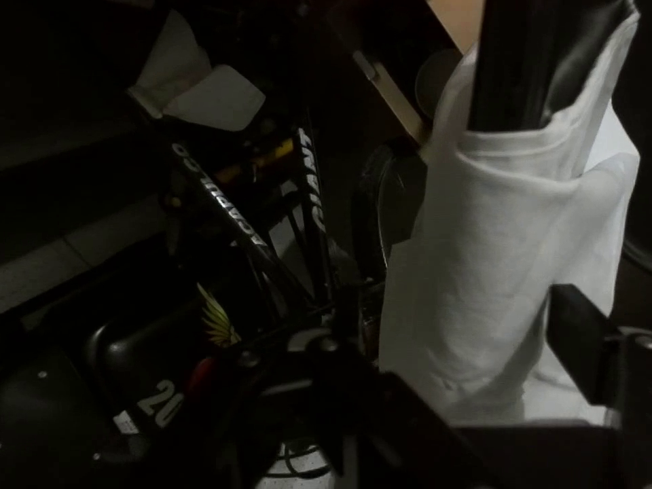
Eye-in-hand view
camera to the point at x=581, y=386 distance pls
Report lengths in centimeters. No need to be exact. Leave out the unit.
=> 13
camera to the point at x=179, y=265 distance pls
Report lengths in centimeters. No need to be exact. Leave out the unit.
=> 93
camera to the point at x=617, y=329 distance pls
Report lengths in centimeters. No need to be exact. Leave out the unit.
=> 12
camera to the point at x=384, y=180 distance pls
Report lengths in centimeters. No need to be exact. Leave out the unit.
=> 89
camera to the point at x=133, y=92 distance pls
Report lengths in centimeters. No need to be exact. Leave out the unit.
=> 62
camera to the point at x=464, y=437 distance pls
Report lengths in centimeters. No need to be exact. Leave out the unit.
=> 9
